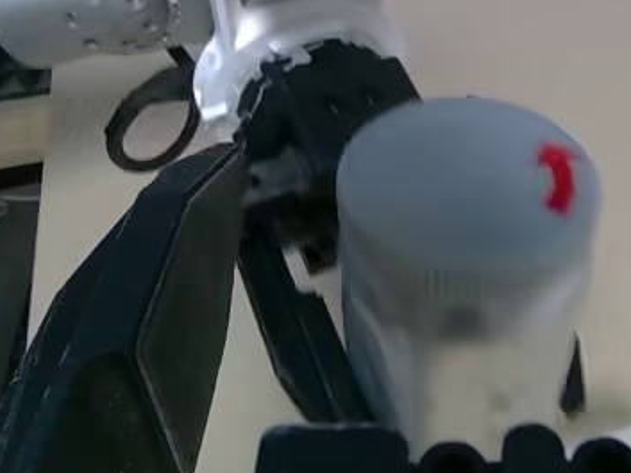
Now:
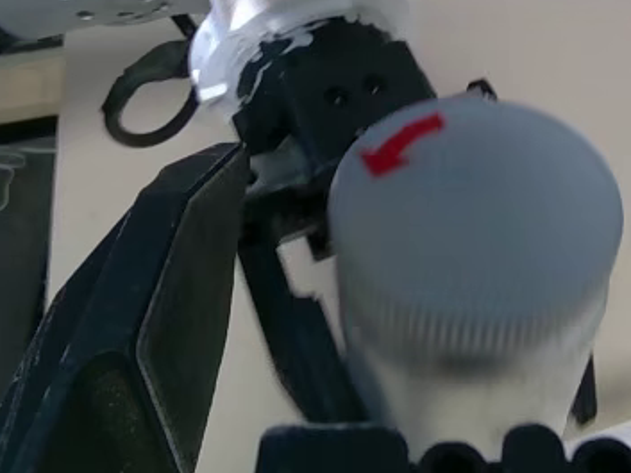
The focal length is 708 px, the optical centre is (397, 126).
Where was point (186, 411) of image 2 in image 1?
on the gripper
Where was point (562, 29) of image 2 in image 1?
[539, 65]
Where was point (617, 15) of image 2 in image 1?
[592, 52]
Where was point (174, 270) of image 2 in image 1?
on the gripper
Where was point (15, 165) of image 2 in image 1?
out of view
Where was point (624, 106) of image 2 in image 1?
[600, 136]
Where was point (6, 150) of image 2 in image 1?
out of view
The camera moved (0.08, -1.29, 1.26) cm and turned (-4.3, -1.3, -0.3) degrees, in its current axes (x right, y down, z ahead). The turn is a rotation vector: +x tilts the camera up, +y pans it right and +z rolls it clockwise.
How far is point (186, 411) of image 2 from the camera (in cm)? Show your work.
Same point in image 1: it moves with the camera, so can't triangulate
Estimated depth ≈ 8.9 cm
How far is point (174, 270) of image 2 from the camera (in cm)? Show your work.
Same point in image 1: it moves with the camera, so can't triangulate
Estimated depth ≈ 8.9 cm
